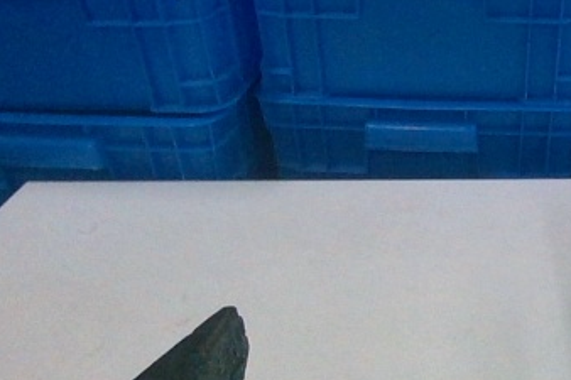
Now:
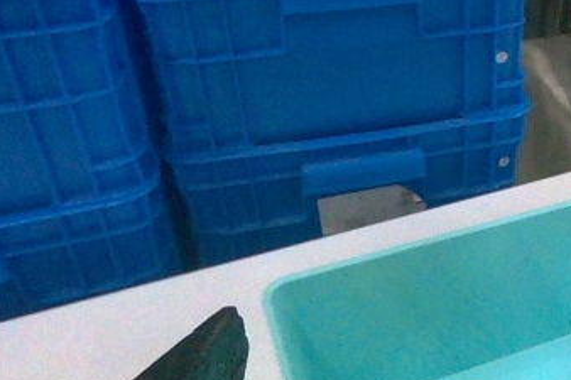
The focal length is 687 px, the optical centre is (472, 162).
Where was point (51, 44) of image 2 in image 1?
out of view
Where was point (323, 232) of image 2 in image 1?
out of view
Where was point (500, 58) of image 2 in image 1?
out of view
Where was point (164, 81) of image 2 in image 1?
out of view
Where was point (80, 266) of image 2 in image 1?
[521, 155]
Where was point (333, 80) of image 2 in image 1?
out of view
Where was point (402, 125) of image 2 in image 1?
out of view
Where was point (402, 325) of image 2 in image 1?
out of view
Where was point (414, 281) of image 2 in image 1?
out of view
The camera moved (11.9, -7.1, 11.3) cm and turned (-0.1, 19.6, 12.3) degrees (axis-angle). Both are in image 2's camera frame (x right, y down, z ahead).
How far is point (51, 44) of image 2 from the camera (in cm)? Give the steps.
Same point in image 1: out of view, so can't triangulate
Estimated depth ≈ 42.9 cm
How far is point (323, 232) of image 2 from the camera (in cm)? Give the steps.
Same point in image 1: out of view, so can't triangulate
Estimated depth ≈ 62.0 cm
